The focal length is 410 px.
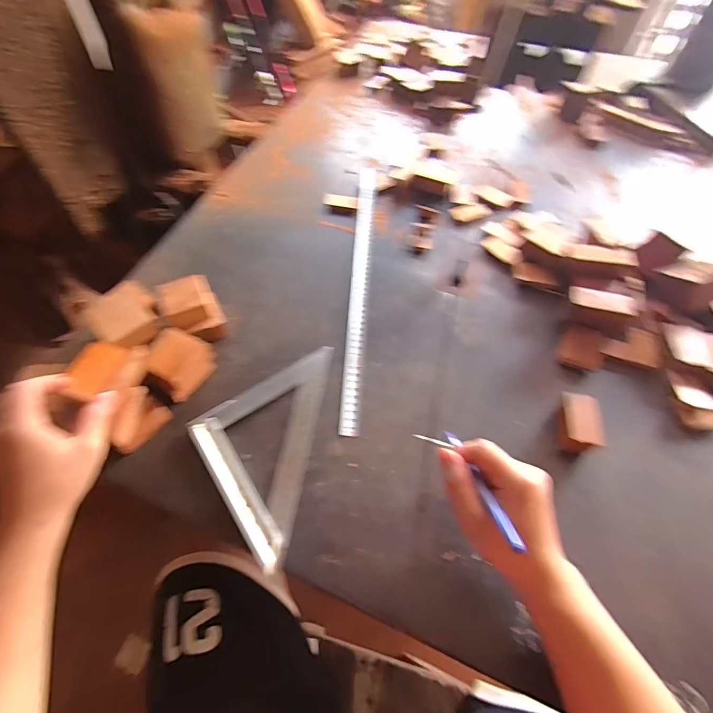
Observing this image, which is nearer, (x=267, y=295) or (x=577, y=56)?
(x=577, y=56)

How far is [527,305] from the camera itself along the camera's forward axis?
22.63 inches

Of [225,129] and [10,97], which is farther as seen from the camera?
[225,129]

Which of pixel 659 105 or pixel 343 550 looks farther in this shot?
pixel 659 105

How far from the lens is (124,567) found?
1.12 m

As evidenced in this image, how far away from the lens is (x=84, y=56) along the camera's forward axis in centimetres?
65.2

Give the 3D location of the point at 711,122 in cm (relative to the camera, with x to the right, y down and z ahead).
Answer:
(78.7, -52.1, 92.6)

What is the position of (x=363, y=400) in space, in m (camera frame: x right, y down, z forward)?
(0.007, 0.052, 0.497)

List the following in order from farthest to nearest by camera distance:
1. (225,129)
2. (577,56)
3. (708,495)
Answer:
(225,129) > (708,495) > (577,56)

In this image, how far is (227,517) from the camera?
0.41m

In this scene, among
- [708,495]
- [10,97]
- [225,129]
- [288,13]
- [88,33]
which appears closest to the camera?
[708,495]

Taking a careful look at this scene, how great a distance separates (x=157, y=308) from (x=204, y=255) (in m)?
0.16

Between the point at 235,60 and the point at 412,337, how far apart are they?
175.2cm

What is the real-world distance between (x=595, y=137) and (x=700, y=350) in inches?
20.84

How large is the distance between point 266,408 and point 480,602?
11.46 inches

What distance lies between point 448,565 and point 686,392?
34.2 cm

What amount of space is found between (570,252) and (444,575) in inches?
17.39

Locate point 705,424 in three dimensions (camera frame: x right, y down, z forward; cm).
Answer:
(38.9, 7.5, 48.2)

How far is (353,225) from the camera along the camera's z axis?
0.65m

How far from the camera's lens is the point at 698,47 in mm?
903

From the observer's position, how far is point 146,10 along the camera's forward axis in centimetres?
62.6

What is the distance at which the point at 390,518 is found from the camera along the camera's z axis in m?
0.43

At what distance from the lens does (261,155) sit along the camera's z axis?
767 mm
